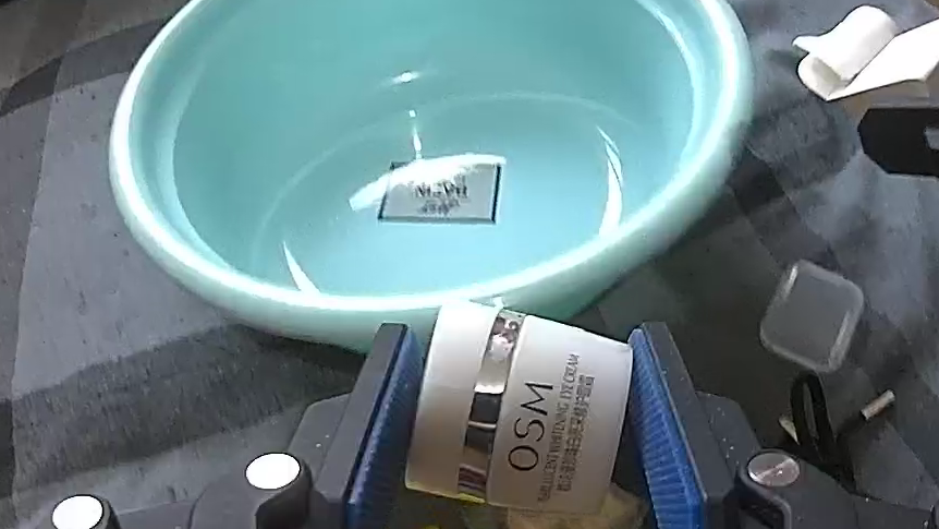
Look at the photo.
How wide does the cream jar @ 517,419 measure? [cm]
3.4

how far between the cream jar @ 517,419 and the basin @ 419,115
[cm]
28.6

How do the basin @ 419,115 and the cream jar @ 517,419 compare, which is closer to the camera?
cream jar

